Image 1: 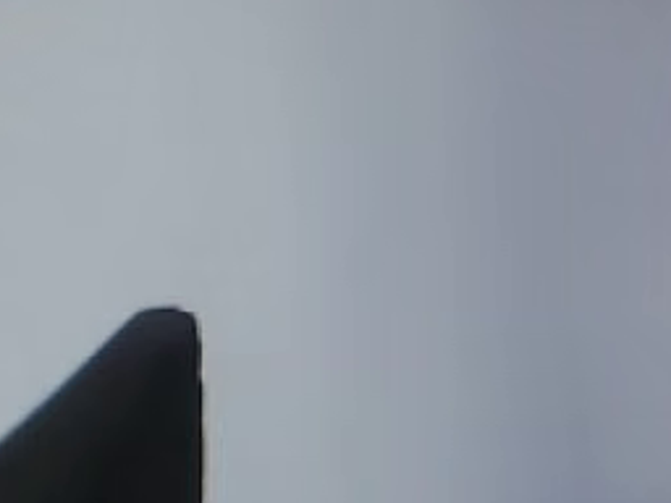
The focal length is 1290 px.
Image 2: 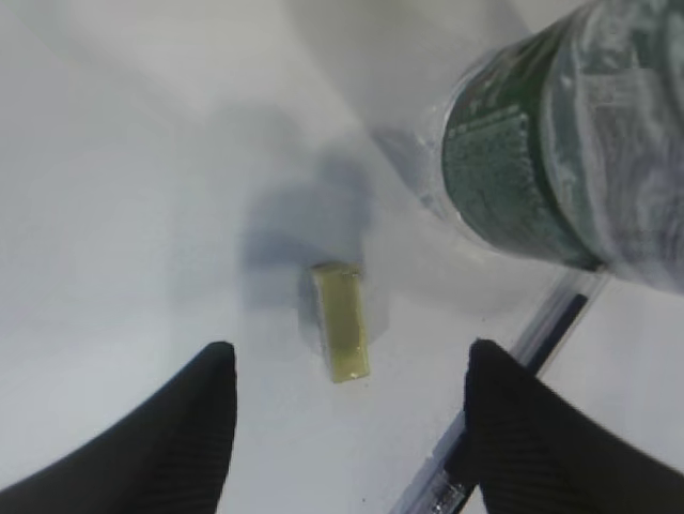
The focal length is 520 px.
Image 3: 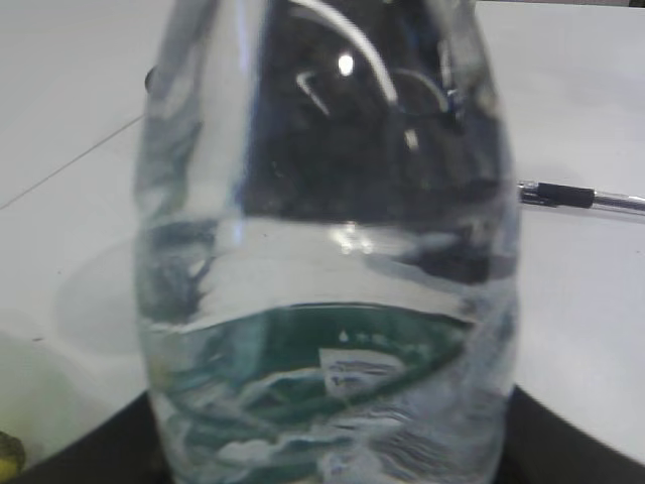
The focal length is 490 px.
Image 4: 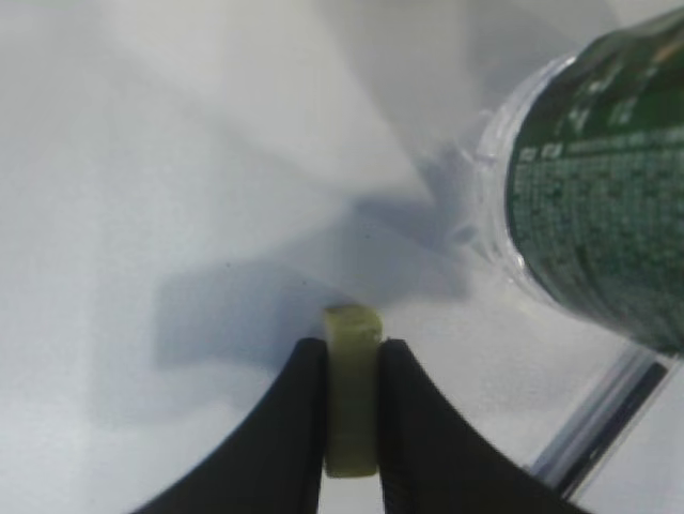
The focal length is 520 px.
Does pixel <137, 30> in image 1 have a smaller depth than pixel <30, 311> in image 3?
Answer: No
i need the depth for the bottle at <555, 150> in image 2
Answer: Around 3.4 inches
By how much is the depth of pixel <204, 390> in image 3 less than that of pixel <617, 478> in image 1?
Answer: 8.6 inches
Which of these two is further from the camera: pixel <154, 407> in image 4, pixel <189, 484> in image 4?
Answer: Pixel <154, 407> in image 4
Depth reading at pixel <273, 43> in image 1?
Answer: Around 11.1 inches
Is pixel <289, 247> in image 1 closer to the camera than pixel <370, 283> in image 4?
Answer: No
